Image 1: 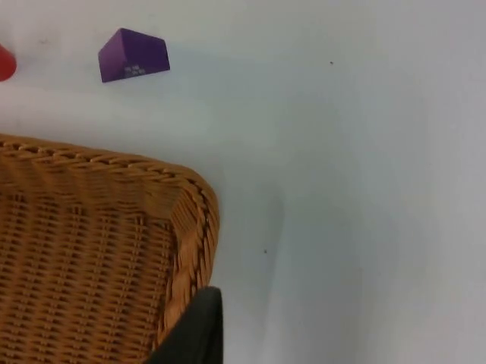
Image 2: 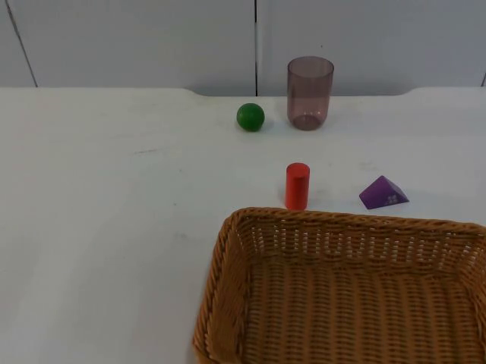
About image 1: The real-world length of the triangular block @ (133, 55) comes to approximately 59 mm.
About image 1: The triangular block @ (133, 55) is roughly 37 mm across.
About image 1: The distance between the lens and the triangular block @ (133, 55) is 371 mm.
